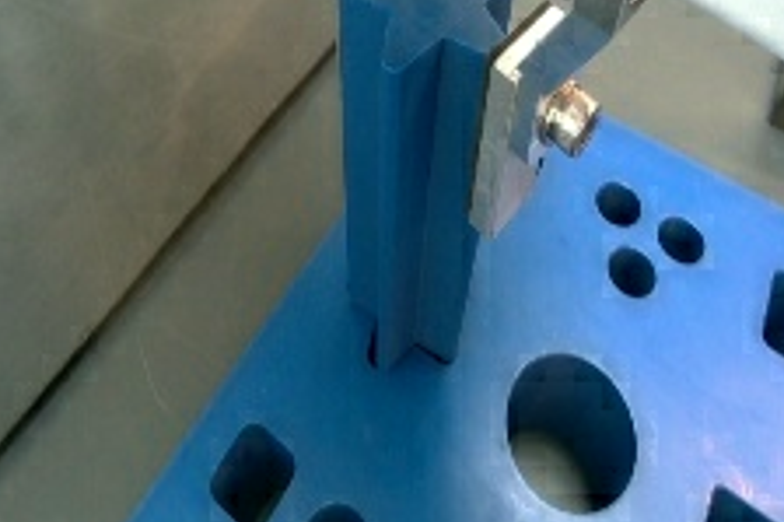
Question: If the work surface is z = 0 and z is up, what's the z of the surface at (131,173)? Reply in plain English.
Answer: Measured up from the work surface, the surface at (131,173) is at 0.031 m.

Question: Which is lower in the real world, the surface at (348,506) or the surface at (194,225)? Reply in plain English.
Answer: The one that's lower is the surface at (194,225).

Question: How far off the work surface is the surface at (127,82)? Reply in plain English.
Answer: Relative to the work surface, the height of the surface at (127,82) is 0.052 m.

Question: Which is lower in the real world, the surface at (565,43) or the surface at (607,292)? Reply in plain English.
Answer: The one that's lower is the surface at (607,292).

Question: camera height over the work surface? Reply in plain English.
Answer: The lens's height over the work surface is 0.225 m.

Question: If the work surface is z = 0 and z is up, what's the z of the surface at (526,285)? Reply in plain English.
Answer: The surface at (526,285) is 0.050 m above the work surface.

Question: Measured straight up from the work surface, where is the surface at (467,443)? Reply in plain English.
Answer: Relative to the work surface, the height of the surface at (467,443) is 0.049 m.

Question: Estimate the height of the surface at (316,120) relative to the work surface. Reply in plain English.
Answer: Relative to the work surface, the height of the surface at (316,120) is 0.000 m.

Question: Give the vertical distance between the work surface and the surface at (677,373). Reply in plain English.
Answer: The surface at (677,373) is 0.050 m above the work surface.

